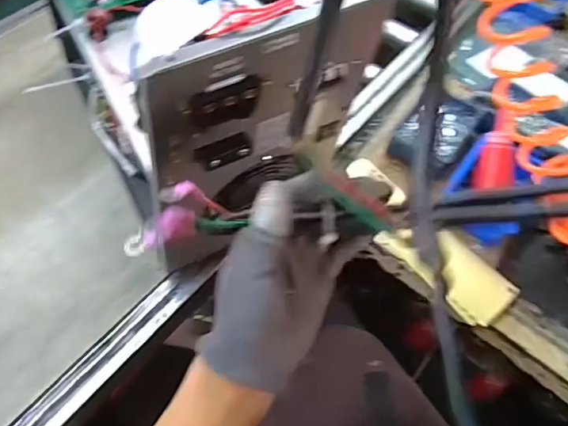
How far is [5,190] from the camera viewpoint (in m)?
0.661

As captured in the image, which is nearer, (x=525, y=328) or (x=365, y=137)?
(x=525, y=328)

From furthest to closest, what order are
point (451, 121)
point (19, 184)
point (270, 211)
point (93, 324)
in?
point (451, 121), point (19, 184), point (93, 324), point (270, 211)

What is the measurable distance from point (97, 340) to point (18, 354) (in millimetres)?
97

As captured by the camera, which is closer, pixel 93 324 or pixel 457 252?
pixel 93 324

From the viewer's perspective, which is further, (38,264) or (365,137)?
(365,137)

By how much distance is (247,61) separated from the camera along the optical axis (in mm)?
361

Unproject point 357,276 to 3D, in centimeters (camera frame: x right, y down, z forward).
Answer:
(13.9, 12.6, 104.0)

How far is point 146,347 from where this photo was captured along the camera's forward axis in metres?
0.613

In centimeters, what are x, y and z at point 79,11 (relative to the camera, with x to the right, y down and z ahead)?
(-25.2, -24.8, 52.3)

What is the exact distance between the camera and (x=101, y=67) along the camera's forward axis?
494 millimetres

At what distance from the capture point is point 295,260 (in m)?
0.332

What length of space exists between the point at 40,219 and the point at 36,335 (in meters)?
0.171

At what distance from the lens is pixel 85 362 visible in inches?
22.89

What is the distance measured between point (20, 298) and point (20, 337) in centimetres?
5.3

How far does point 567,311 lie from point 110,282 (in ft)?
1.995

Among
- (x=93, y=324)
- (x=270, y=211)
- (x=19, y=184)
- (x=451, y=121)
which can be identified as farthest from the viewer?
(x=451, y=121)

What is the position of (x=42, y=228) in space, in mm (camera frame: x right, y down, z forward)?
(-355, 23, 644)

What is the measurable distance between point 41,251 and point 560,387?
68.6 cm

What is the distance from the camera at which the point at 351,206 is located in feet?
1.005

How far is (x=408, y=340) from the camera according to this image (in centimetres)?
103.6

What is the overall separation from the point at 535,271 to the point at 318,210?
530 millimetres

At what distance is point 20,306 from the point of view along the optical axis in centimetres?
58.0
